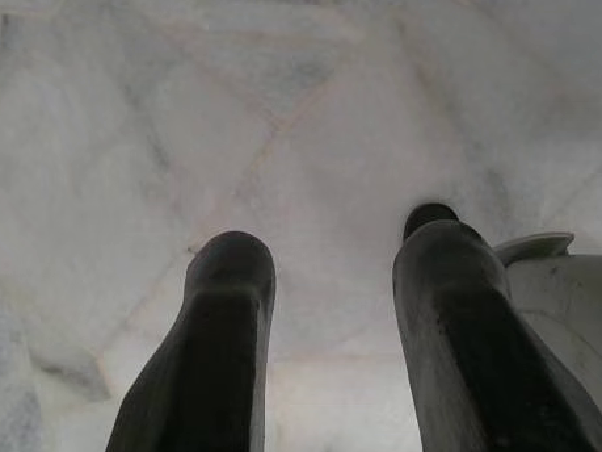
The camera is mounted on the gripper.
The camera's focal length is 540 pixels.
* **pixel of the floor:** (71,120)
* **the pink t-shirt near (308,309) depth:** Not in view
